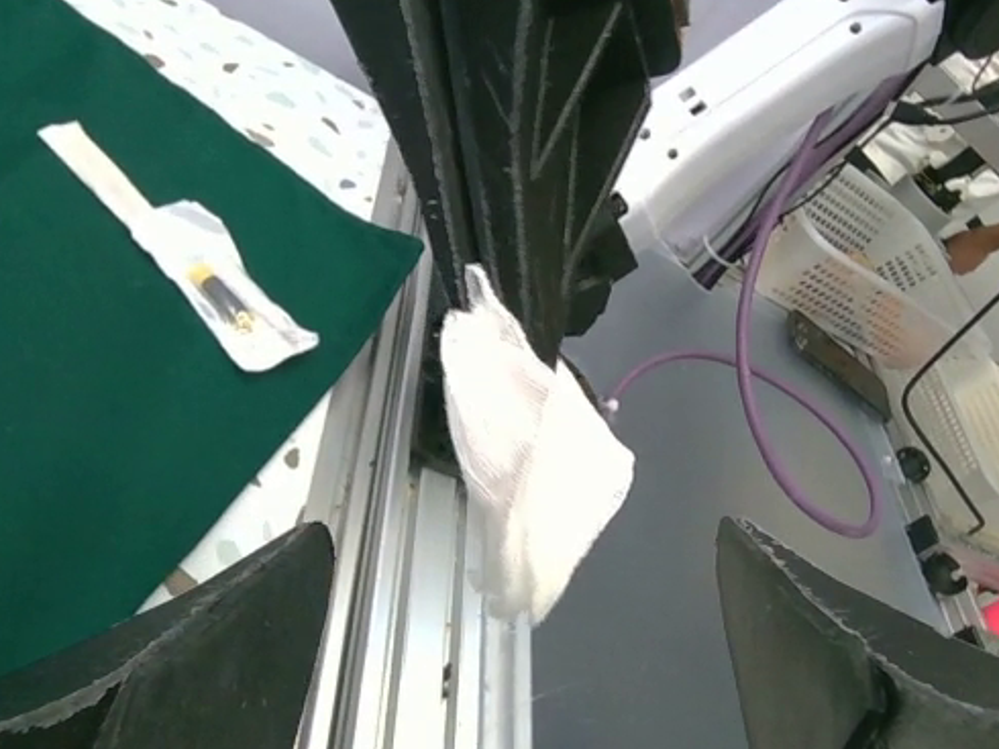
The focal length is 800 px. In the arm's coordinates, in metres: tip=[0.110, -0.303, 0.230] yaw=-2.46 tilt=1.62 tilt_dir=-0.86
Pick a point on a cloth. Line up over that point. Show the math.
Cloth: pixel (545, 466)
Where the gripper would land: (525, 531)
Gap right in the picture ≈ -0.008 m, ignoring height (the point only appears right of the landing spot because of the viewpoint)
Gap up in the picture ≈ -0.002 m
Picture right, in the arm's axes = (cos(yaw), sin(yaw)) = (cos(-2.46), sin(-2.46)) = (-0.777, -0.630)
Picture up, in the arm's axes = (-sin(yaw), cos(yaw)) = (0.630, -0.777)
Move = gap right × picture right + gap up × picture up = -0.008 × (-0.777, -0.630) + (-0.002) × (0.630, -0.777) = (0.005, 0.007) m
Goal = tip + move = (0.110, -0.303) + (0.005, 0.007) = (0.115, -0.296) m
Distance to move = √(0.005² + 0.007²) = 0.009 m
Already lined up (within 0.02 m)? 0.009 < 0.02, so yes
